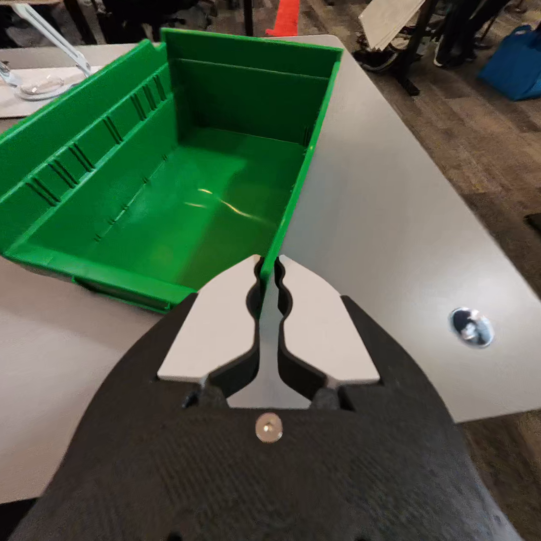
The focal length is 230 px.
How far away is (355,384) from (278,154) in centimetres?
30.8

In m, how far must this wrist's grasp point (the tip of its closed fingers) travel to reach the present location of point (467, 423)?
1.03

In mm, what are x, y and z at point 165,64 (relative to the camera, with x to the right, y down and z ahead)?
(-122, -240, 264)

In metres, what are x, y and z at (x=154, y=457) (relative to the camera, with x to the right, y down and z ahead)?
(-0.023, 0.038, 0.045)

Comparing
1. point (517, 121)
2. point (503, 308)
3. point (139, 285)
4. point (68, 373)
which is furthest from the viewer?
point (517, 121)

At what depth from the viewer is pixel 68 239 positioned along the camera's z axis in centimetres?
20.5

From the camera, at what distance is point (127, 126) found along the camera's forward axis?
237 millimetres

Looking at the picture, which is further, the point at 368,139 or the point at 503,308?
the point at 368,139

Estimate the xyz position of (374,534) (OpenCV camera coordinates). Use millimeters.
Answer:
(17, 44, 38)

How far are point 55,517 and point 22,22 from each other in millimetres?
3532

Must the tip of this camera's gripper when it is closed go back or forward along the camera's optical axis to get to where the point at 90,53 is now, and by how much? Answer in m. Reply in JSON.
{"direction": "forward", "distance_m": 0.330}

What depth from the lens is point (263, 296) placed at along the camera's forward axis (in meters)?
0.14

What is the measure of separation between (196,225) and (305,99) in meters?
0.20

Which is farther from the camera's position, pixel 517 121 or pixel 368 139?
pixel 517 121

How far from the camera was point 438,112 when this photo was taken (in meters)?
1.68

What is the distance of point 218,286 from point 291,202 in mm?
70

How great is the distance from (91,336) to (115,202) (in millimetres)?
138

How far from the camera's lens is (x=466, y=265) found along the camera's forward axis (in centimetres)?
22.8

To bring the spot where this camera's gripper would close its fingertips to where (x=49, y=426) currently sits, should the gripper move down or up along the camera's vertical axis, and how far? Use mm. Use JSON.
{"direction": "down", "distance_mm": 117}

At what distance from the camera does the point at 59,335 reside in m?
0.19

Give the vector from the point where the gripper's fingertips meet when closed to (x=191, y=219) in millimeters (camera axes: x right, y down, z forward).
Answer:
(-88, -49, 106)

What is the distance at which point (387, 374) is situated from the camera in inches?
2.61

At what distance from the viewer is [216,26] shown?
2558 millimetres

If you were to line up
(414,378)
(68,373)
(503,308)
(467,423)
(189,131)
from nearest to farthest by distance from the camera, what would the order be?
(414,378), (68,373), (503,308), (189,131), (467,423)

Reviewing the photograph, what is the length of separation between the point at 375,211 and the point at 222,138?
0.764 ft

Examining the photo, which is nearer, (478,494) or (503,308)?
(478,494)

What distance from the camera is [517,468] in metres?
0.70
